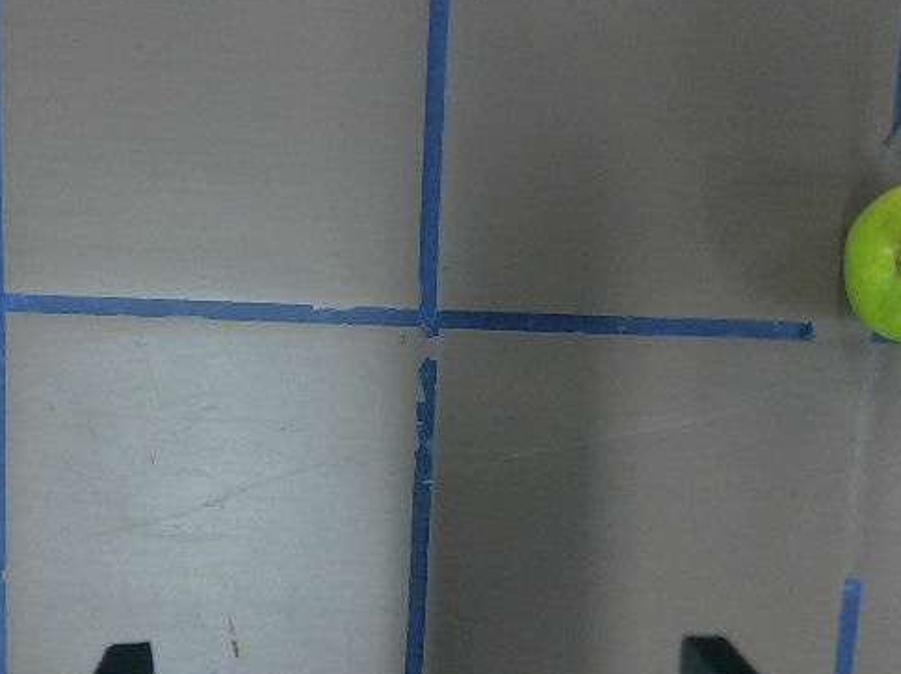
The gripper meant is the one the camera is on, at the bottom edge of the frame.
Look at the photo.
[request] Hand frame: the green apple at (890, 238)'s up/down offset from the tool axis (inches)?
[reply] 3.2 up
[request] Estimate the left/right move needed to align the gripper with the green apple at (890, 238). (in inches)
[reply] 9.8 to the right
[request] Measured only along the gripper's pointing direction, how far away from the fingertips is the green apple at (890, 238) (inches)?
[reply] 10.5
